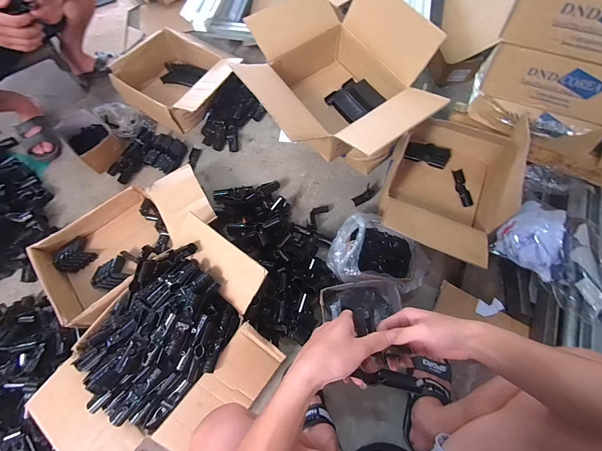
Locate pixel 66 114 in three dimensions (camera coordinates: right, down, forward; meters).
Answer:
(-0.950, -0.450, 1.143)

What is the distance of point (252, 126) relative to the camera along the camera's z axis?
1068 mm

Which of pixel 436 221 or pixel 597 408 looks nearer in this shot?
pixel 597 408

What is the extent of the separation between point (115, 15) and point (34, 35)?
83.2 cm

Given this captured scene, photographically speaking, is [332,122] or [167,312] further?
[332,122]

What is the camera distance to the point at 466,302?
30.05 inches

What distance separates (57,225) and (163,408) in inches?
28.53

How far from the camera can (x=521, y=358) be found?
0.363m

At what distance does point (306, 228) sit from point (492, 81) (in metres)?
0.621

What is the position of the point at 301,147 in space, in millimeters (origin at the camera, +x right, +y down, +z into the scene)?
(2, -284, 1031)

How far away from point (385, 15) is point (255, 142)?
555mm

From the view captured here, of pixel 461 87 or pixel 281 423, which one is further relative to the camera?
pixel 461 87

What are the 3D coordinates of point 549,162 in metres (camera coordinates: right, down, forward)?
(0.741, -0.187, 0.842)

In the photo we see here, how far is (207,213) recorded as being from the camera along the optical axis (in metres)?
0.777

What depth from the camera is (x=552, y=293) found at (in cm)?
73.1

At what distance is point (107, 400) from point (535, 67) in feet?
3.859

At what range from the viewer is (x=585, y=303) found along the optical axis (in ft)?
2.257

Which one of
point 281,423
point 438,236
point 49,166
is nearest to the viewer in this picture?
point 281,423

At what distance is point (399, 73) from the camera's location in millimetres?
779

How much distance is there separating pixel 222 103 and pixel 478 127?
0.845m

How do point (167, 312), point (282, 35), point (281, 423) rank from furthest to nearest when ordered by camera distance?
point (282, 35) → point (167, 312) → point (281, 423)

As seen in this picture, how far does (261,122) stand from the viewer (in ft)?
3.510

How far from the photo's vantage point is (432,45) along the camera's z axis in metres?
0.706
